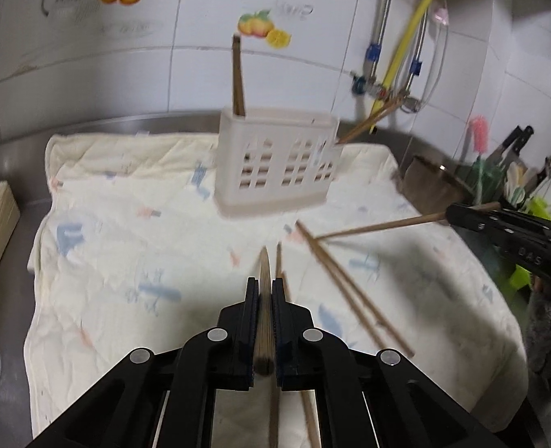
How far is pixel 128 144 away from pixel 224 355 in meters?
0.35

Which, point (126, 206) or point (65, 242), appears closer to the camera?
point (65, 242)

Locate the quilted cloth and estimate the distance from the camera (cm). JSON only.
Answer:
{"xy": [121, 252], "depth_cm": 25.4}

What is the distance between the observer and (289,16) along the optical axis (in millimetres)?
327

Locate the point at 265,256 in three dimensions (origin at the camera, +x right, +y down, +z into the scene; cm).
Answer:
(-1.2, 3.8, 30.0)

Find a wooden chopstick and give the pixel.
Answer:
(264, 309)

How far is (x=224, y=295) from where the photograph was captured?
248mm

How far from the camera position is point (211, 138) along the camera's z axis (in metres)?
0.38

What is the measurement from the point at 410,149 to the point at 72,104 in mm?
807

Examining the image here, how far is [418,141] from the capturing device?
2.006ft

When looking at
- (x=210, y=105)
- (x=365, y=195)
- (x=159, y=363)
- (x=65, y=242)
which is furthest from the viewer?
(x=365, y=195)

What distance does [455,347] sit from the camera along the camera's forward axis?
0.745ft

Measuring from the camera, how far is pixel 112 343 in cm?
17.2

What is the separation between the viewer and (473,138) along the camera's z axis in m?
0.49

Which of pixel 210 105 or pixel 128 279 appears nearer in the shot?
pixel 128 279

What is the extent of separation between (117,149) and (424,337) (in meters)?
0.48

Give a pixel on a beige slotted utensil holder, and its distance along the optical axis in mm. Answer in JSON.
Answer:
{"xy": [276, 164], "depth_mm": 324}

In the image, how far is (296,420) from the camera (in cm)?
15.9

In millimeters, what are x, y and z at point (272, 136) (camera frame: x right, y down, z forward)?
(-3, -106, 293)

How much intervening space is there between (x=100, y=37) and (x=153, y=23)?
0.09 meters
